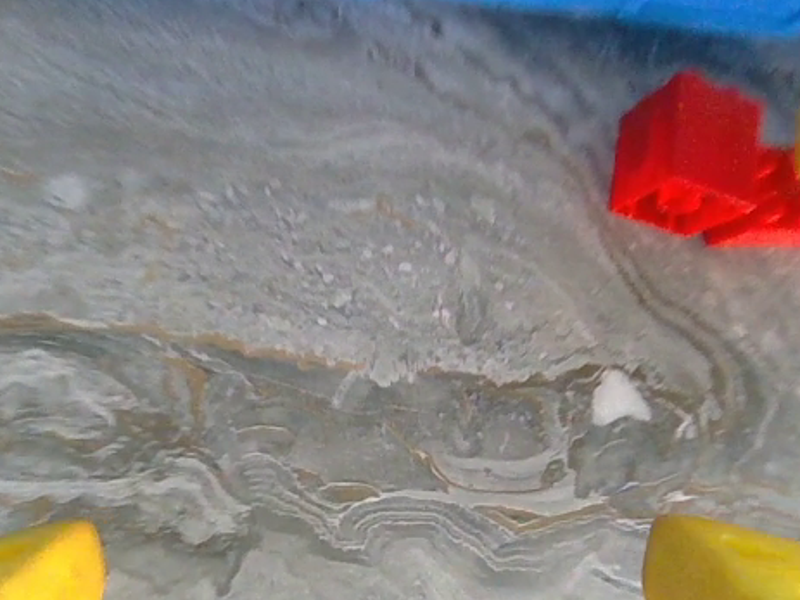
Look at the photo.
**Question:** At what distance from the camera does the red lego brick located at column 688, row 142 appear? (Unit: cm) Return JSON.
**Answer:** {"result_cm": 20.7}

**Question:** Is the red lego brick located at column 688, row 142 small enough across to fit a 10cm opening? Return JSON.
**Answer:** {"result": true}

